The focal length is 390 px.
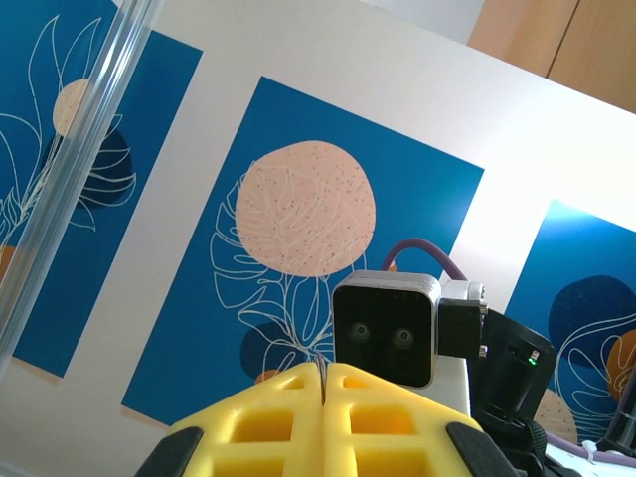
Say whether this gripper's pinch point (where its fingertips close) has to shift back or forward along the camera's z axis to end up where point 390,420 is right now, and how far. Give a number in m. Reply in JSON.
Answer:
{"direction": "back", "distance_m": 0.021}

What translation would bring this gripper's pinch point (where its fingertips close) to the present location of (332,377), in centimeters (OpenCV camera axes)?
(0.1, -0.6, -1.1)

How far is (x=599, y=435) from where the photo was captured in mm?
649

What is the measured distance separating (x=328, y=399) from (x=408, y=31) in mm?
729

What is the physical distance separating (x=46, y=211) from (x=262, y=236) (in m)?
0.363

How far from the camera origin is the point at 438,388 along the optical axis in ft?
0.515

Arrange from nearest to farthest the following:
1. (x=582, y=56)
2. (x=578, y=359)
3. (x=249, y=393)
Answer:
1. (x=249, y=393)
2. (x=578, y=359)
3. (x=582, y=56)

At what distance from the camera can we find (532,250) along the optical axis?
65.8cm

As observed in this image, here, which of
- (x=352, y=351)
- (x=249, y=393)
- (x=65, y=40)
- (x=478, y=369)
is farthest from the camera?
(x=65, y=40)

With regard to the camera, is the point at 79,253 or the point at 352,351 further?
the point at 79,253

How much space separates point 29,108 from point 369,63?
0.529m

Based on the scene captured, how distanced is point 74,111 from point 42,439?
561mm

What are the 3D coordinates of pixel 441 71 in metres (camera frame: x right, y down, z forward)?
(0.212, -0.287, 0.668)

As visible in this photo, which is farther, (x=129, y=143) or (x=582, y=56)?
(x=582, y=56)

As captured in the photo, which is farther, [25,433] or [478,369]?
[25,433]

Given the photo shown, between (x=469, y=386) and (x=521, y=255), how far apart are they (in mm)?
516

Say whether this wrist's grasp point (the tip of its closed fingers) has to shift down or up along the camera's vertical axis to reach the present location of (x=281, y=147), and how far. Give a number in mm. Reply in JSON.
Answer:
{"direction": "up", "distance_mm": 189}

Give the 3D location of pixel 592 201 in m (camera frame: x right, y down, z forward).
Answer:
(0.467, -0.062, 0.658)

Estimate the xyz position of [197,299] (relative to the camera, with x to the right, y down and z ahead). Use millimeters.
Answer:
(-207, 106, 668)

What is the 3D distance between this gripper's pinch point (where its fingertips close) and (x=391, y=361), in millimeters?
76

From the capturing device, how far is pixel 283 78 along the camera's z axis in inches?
26.47

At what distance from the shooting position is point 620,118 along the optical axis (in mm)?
661

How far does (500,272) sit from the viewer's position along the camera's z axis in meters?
0.658

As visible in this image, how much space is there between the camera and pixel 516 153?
2.174 ft

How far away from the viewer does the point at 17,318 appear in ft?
2.168

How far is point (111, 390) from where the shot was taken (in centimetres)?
66.7

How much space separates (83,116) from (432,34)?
1.990 ft
